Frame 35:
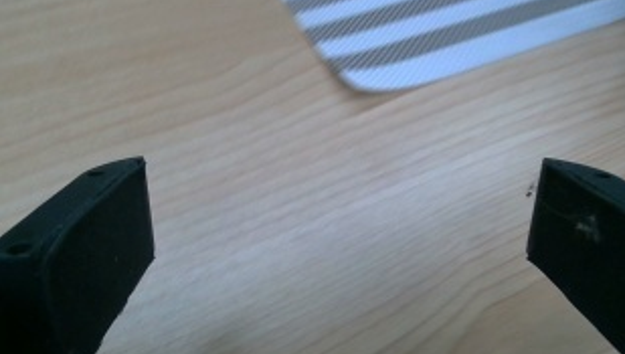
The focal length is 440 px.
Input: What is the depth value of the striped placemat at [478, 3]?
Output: ~195mm
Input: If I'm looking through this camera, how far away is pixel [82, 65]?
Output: ~172mm
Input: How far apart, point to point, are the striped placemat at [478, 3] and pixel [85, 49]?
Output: ~172mm
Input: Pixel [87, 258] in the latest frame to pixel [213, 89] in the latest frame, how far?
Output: ~108mm
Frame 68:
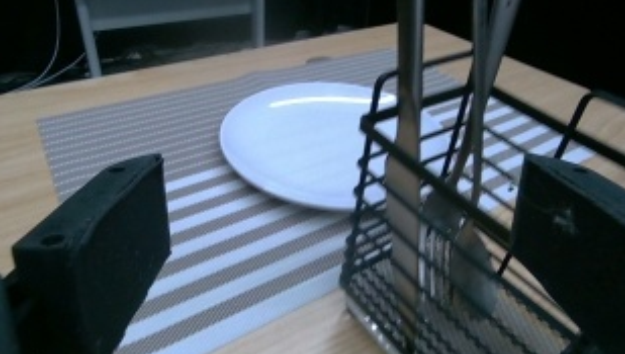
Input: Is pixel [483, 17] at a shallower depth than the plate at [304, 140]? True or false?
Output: true
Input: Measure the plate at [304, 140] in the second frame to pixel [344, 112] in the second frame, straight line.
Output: ~68mm
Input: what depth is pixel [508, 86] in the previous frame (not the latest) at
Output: ~171mm
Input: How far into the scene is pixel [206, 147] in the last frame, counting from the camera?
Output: ~388mm
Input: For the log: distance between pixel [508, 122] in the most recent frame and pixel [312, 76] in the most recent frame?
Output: ~224mm
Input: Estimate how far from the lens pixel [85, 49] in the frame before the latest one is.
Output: ~177mm
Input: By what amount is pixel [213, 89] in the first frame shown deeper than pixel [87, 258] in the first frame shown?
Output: ~97mm
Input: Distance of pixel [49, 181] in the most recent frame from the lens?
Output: ~333mm
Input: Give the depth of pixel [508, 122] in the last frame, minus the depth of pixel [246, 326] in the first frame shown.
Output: 340mm
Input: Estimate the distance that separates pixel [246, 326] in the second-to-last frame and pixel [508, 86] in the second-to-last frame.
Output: ~131mm
